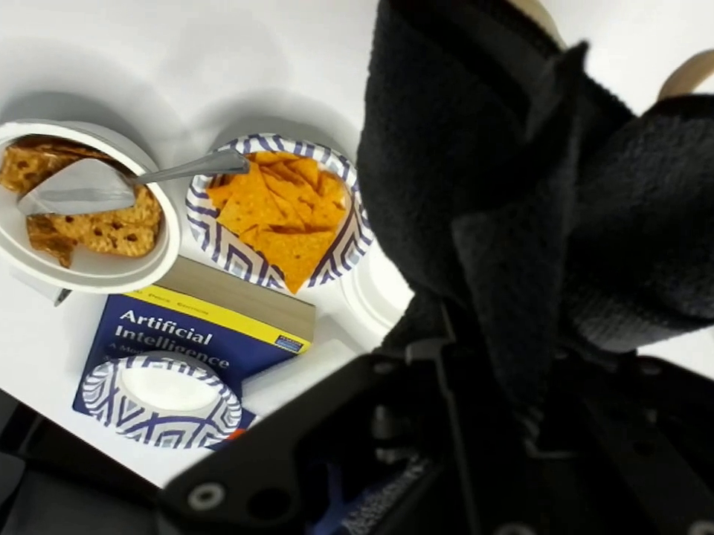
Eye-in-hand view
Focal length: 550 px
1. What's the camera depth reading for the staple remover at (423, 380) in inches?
not in frame
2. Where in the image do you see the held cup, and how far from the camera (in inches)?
held cup not visible
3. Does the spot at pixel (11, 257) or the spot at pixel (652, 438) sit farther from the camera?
spot at pixel (11, 257)
